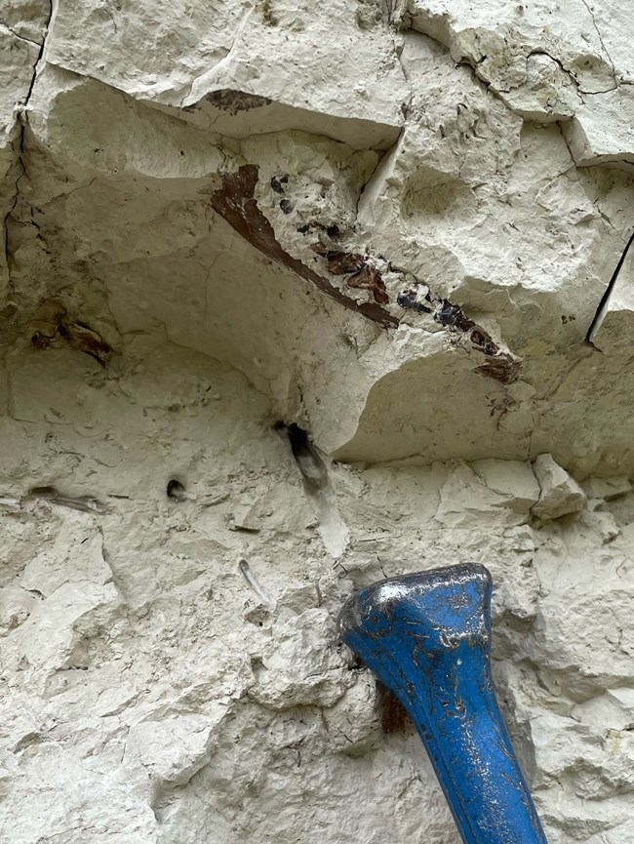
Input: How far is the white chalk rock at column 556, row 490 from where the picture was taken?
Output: 0.308 m.
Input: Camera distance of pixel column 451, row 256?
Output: 0.273 m.
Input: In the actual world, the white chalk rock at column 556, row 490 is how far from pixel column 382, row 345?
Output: 0.071 m.
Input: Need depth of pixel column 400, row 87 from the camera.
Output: 0.274 m.
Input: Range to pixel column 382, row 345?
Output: 0.282 m.
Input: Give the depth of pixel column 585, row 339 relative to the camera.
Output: 0.290 m.
